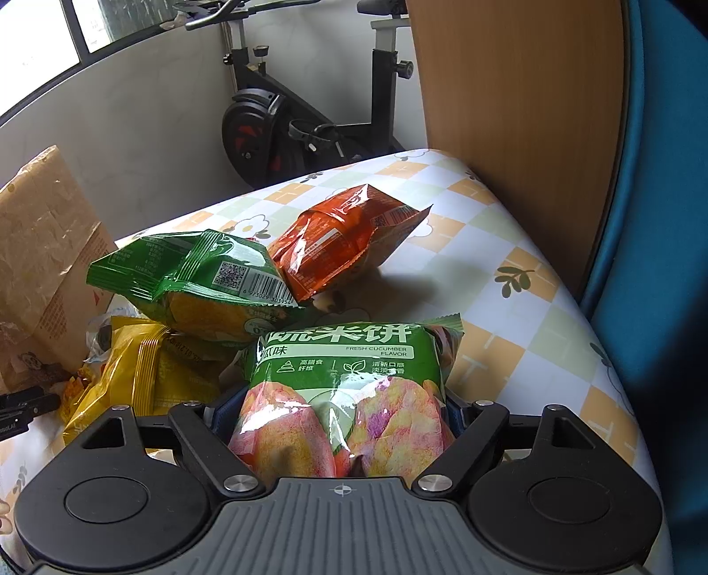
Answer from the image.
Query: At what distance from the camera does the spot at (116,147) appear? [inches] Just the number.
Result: 38.9
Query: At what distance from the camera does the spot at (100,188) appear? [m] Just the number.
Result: 1.002
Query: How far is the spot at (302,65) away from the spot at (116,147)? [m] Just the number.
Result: 0.848
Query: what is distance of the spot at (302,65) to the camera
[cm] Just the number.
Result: 112.0
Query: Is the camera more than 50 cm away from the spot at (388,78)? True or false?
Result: true
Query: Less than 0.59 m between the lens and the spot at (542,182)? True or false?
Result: true
